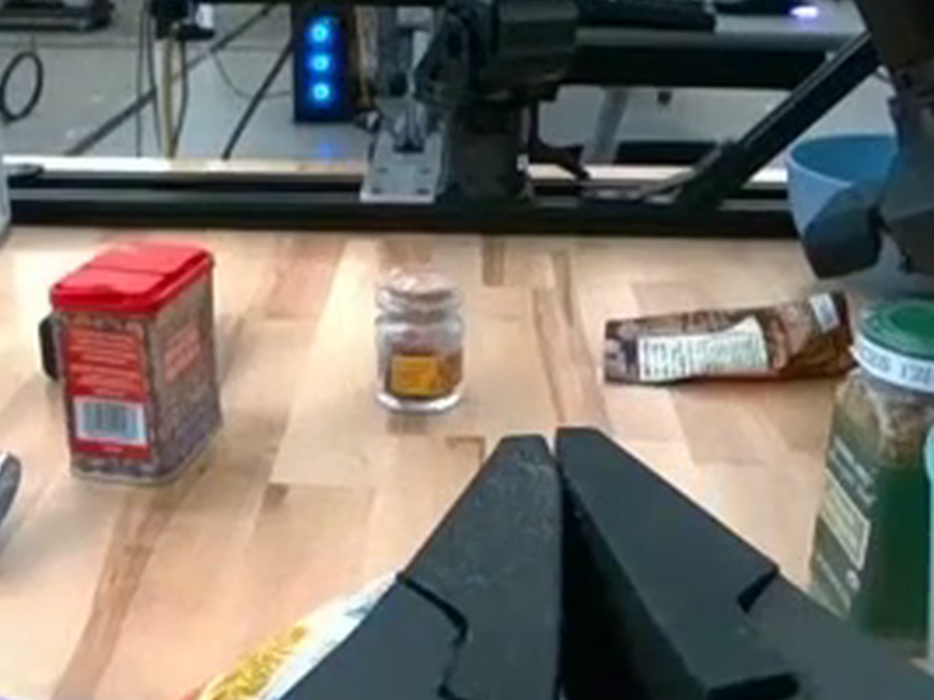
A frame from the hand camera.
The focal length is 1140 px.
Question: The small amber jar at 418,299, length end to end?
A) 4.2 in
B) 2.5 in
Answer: B

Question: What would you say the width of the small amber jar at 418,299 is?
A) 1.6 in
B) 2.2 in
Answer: A

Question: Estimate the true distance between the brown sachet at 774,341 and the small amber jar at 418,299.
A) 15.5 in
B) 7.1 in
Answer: B

